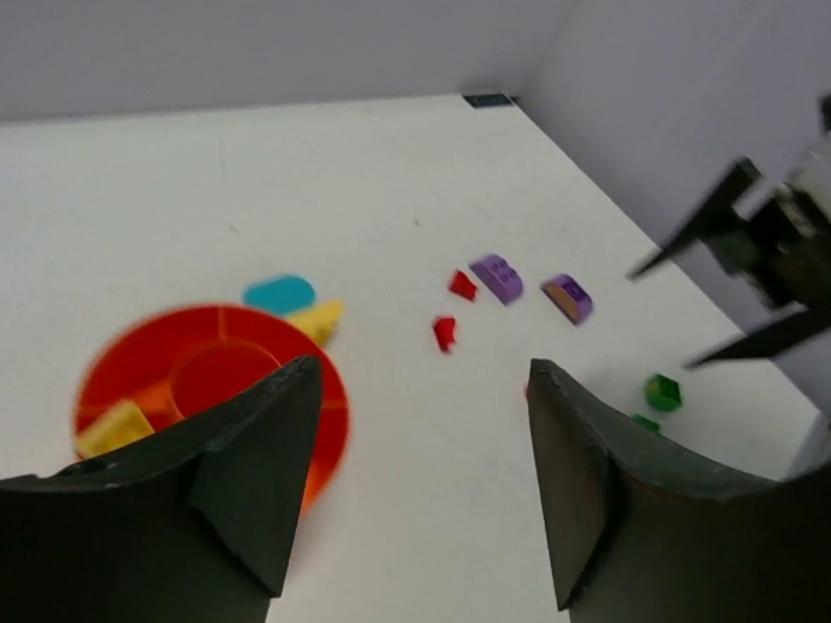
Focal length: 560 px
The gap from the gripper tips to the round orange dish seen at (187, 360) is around 203 millimetres.
